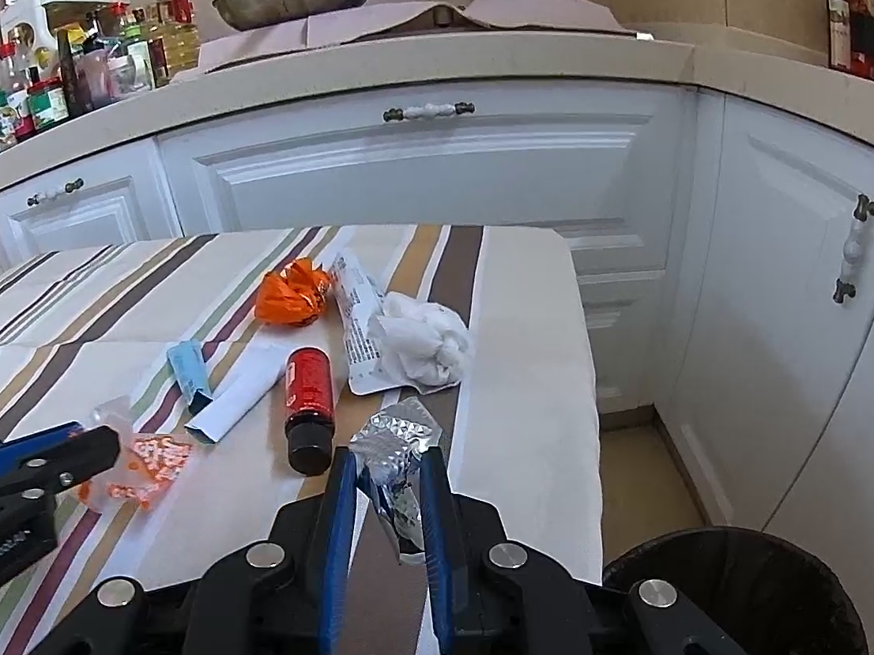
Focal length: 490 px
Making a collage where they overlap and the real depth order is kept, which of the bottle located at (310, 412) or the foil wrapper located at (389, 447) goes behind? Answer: the bottle
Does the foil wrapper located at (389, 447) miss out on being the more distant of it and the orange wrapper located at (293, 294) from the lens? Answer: yes
